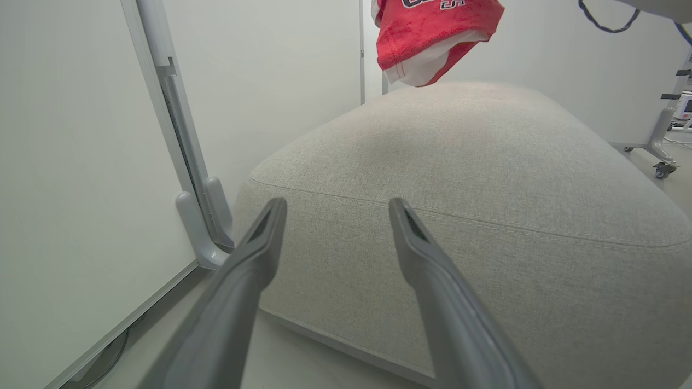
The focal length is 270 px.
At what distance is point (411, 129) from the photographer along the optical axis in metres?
0.419

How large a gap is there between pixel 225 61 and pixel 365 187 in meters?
0.535

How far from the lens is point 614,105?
0.949 meters

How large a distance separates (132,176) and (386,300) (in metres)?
0.485

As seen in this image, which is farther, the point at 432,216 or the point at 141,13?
the point at 141,13

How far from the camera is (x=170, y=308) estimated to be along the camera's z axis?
610 mm

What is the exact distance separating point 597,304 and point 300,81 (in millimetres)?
934

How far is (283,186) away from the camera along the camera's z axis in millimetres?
361

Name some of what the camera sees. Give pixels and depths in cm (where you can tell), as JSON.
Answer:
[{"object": "wheeled stand", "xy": [661, 170]}, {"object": "seat", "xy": [461, 162], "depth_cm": 31.8}]

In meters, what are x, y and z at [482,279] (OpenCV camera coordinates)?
(0.131, 0.082, 0.258)

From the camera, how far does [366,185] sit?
1.048 ft

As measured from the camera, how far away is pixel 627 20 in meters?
0.822

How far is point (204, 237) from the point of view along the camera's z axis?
64.0cm

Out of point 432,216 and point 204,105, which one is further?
point 204,105

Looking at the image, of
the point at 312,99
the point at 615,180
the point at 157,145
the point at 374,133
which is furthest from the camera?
the point at 312,99

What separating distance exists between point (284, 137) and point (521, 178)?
0.744 m

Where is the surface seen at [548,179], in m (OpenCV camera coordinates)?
(0.213, -0.016, 0.277)

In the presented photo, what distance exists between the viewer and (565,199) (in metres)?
0.256
